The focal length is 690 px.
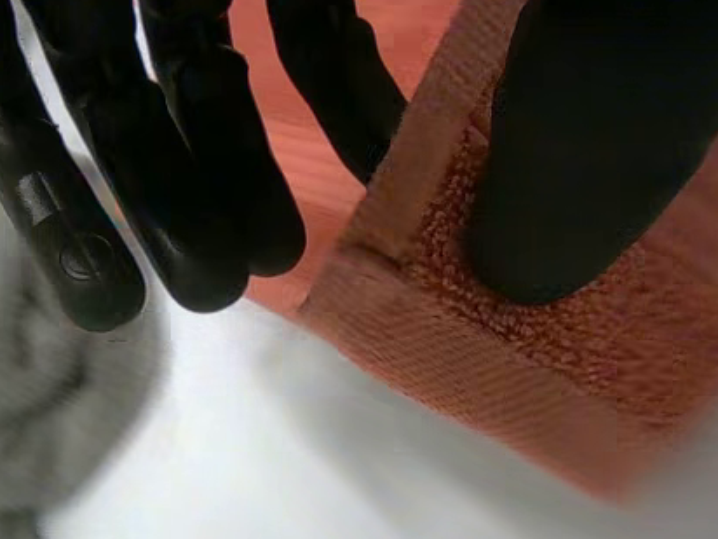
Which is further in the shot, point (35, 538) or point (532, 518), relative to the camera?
point (35, 538)

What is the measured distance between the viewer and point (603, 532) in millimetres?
165

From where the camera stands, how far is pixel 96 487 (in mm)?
284

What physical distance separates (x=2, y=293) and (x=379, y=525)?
0.215 metres

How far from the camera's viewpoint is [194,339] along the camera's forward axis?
0.926ft

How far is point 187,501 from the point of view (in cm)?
25.0

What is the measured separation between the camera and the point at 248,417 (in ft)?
0.810

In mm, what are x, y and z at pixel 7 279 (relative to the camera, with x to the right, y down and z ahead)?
(-168, 5, 311)

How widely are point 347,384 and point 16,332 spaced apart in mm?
166

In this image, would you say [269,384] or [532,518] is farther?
[269,384]

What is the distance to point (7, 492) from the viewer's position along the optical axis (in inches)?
11.35

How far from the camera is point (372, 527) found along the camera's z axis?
0.657ft

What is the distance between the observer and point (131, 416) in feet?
0.935

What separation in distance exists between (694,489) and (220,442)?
0.519 feet

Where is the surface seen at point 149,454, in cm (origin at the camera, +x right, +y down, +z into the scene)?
(-8.7, 7.7, 27.2)

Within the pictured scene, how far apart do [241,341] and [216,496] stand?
0.197ft

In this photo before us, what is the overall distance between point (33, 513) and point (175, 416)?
10.1 centimetres

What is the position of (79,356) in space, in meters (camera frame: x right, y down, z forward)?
(-0.126, 0.039, 0.295)

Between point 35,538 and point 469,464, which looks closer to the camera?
point 469,464

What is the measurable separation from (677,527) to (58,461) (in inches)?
9.68

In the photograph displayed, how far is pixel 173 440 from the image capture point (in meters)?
0.266
